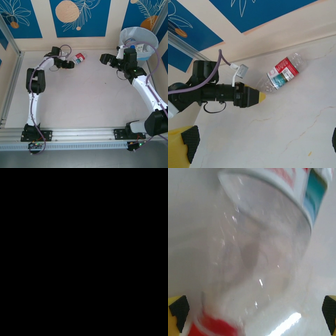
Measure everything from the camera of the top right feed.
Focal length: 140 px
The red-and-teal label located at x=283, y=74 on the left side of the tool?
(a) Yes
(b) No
(b)

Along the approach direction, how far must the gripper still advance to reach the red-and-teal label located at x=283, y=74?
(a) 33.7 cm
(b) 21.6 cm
(a)

